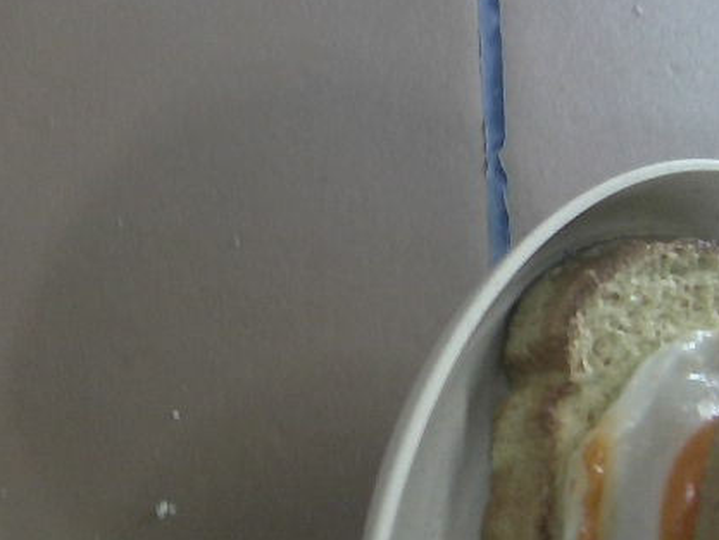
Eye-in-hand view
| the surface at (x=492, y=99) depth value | 29.8 centimeters |
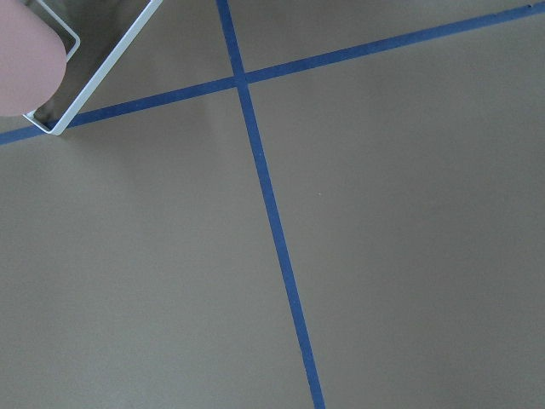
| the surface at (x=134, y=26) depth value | 34.4 centimeters |
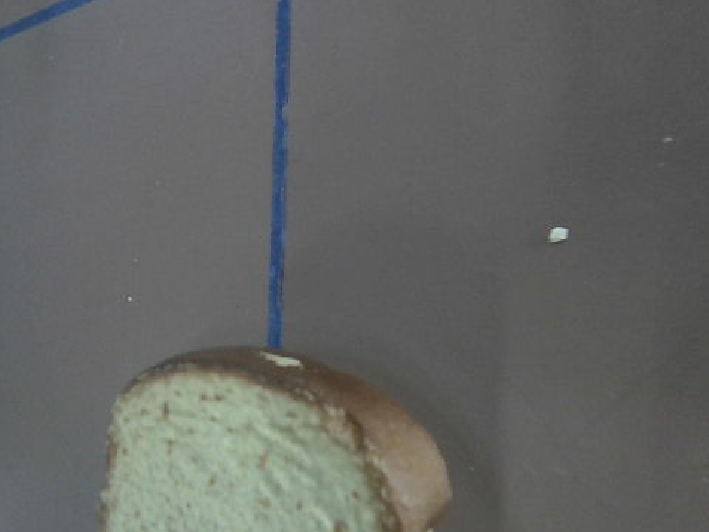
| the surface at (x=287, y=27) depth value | 35.9 centimeters |
